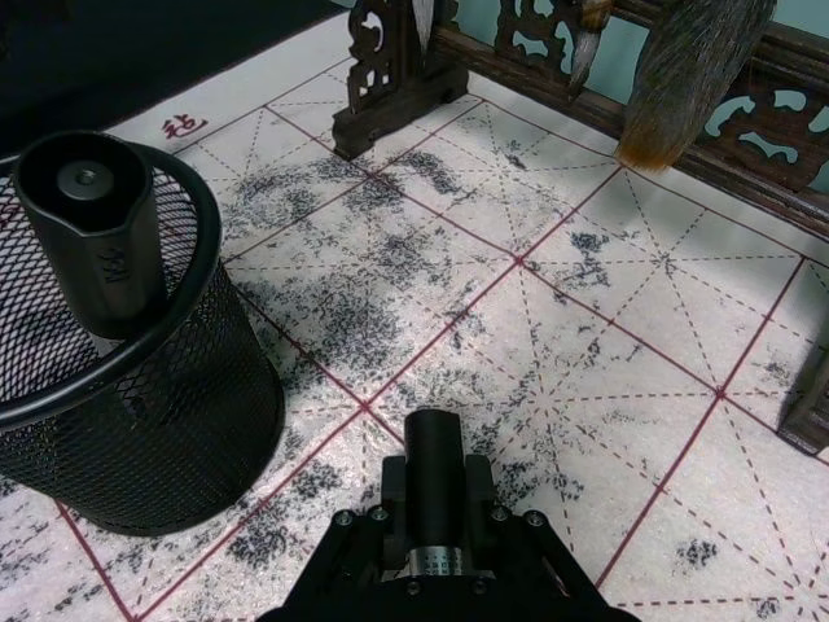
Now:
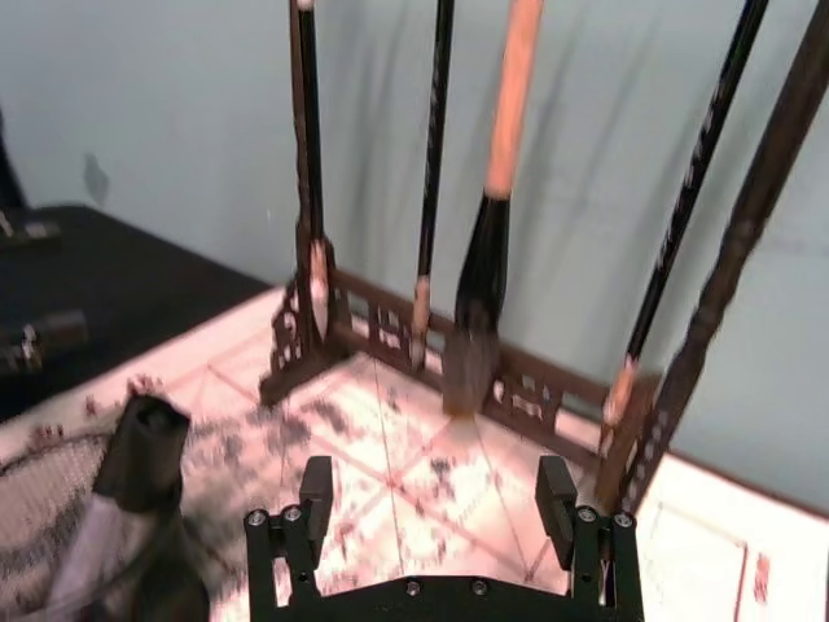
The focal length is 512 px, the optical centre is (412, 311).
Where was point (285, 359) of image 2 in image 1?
[368, 87]
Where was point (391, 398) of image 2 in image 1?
[513, 153]
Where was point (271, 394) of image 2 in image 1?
[350, 141]
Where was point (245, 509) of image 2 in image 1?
[323, 283]
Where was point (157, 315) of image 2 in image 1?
[197, 43]
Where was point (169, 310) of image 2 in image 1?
[211, 36]
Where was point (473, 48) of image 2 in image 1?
out of view
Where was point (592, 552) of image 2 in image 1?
on the gripper
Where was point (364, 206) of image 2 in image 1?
out of view
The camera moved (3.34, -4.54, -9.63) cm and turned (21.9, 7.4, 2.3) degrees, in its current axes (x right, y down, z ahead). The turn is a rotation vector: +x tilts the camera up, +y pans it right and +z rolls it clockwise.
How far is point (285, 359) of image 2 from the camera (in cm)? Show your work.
Match in image 1: (368, 87)
Lens distortion: small
Corrected for the turn = (368, 87) rotated by (-21.9, -7.4, -2.3) degrees = (301, 297)
Parallax in y = 297 - 359 = -62 px
Pixels from centre = 297 - 311 = -14 px
Depth = (focal length × move down - pixels from centre × move ahead) / parallax = (512 × (-4.54) - (-14) × (-9.63)) / (-62) = (-2324.48 - 134.82) / (-62) = -2459.3 / (-62) = 39.7 cm
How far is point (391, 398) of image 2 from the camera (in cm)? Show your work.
Match in image 1: (513, 153)
Lens distortion: small
Corrected for the turn = (513, 153) rotated by (-21.9, -7.4, -2.3) degrees = (440, 352)
Parallax in x = 440 - 391 = 49 px
Pixels from centre = 440 - 412 = 28 px
Depth = (focal length × move right - pixels from centre × move ahead) / parallax = (512 × 3.34 - 28 × (-9.63)) / 49 = (1710.08 - (-269.64)) / 49 = 1979.72 / 49 = 40.4 cm
